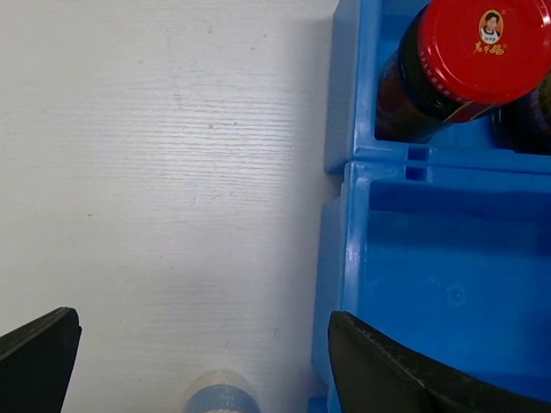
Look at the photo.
[request] Which way should the end effector shift to line up with the blue bin at column 371, row 18, left or right?
[reply] For alignment with the blue bin at column 371, row 18, the direction of travel is right.
[request] Which way should the end effector shift to line up with the red cap, left or right?
[reply] For alignment with the red cap, the direction of travel is right.
[request] what's the forward distance to the blue bin at column 371, row 18 from the fingertips along the tool axis
[reply] The forward offset of the blue bin at column 371, row 18 from the gripper's fingertips along the tool axis is 17.2 cm.
[request] how far do I still have to push forward to be even with the red cap
[reply] The along-axis distance from the fingertips to the red cap works out to 13.6 cm.
